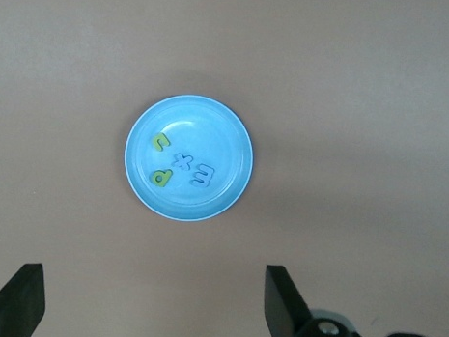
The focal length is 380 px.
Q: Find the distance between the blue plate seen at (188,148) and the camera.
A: Maybe 60.2 cm.
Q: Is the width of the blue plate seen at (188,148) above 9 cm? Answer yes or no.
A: Yes.
